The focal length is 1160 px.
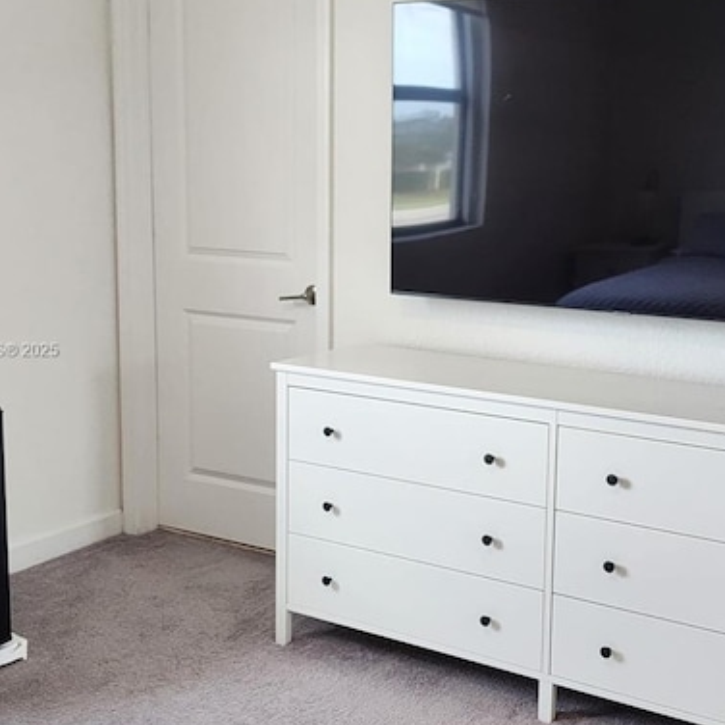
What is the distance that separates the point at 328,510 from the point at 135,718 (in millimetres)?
696

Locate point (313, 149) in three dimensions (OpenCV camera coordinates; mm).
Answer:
(-152, -663, 3632)

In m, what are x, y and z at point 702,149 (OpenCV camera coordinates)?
(0.81, -0.51, 2.72)

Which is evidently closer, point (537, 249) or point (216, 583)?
point (537, 249)

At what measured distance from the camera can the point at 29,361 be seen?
379cm

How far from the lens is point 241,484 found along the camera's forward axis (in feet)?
13.0

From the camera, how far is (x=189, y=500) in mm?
4105

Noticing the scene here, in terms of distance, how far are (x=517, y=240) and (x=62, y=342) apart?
64.5 inches

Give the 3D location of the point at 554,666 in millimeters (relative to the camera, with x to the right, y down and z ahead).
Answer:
(454, 718, 2739)

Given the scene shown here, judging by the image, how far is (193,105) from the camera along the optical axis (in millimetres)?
3894

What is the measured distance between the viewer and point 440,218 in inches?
127

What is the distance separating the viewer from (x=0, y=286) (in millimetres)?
3665

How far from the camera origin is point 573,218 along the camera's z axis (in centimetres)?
296

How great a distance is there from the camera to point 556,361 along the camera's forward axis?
3170mm

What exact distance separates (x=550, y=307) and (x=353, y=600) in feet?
3.05

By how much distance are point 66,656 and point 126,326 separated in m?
1.29

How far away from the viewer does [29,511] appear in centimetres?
383

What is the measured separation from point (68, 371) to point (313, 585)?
129cm

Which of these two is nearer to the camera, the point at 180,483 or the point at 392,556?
the point at 392,556

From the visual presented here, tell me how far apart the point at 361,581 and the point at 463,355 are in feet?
2.33
